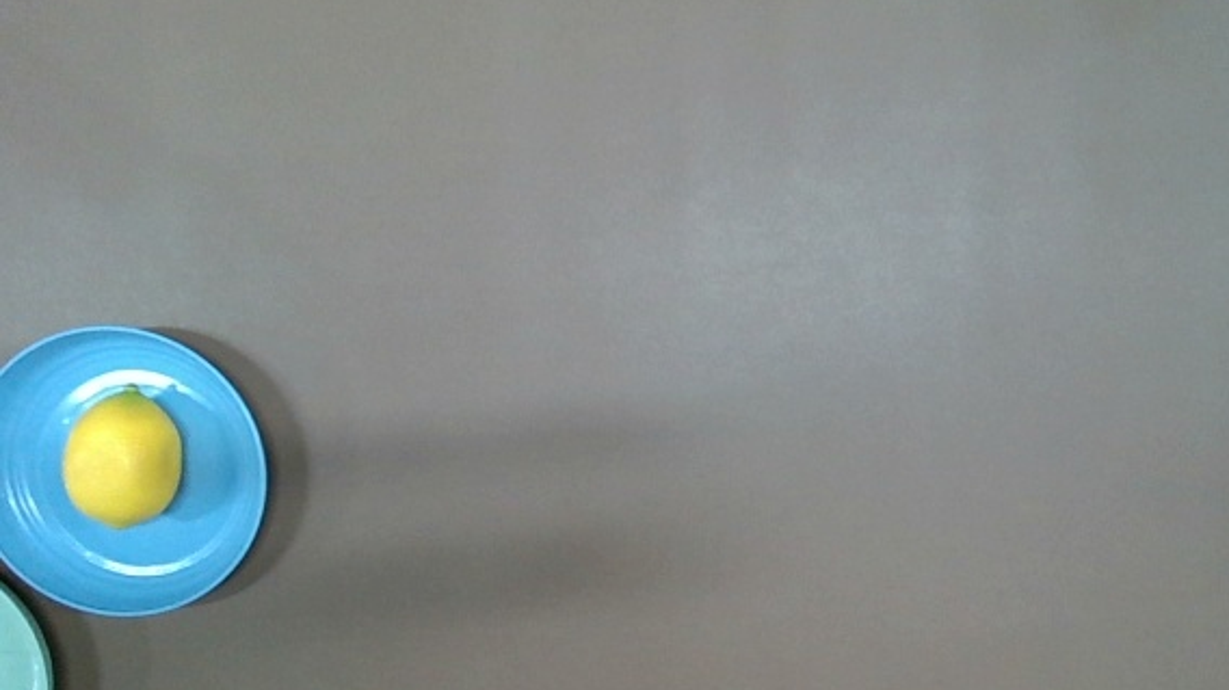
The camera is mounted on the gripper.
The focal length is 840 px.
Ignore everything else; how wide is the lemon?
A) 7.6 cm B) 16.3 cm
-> A)
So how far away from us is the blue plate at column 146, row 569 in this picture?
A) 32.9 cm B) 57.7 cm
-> B)
